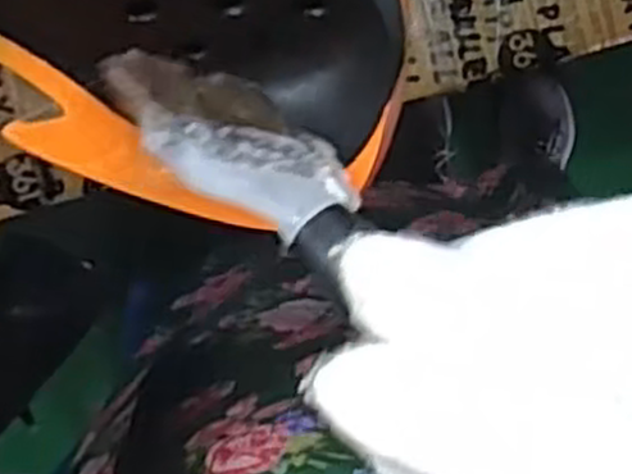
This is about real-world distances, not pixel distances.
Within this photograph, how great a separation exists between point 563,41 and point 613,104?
0.708m

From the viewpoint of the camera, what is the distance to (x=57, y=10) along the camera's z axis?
0.219 m

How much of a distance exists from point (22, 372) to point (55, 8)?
5.73 inches

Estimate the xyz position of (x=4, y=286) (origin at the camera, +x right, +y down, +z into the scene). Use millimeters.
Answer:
(-86, 12, 313)

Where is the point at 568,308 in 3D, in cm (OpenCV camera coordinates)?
(4.7, 1.4, 17.6)

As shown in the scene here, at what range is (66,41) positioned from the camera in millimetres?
227

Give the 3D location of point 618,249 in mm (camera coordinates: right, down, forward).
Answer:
(58, 3, 179)

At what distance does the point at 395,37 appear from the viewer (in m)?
0.209

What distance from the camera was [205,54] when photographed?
0.789 feet

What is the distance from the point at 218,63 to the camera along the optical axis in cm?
24.3

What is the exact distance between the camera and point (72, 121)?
228 mm

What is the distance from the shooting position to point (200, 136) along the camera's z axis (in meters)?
0.211

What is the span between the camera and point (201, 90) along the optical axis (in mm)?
222

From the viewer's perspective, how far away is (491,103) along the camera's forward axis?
4.030 feet

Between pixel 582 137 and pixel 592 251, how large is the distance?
1.107 metres

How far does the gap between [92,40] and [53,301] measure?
119 millimetres
